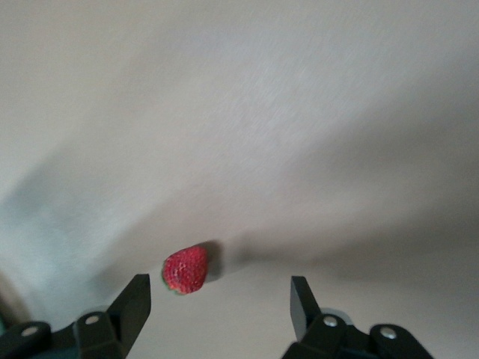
> What's the red strawberry's width? Use a full sentence.
To grasp the red strawberry, the gripper must open about 3 centimeters.
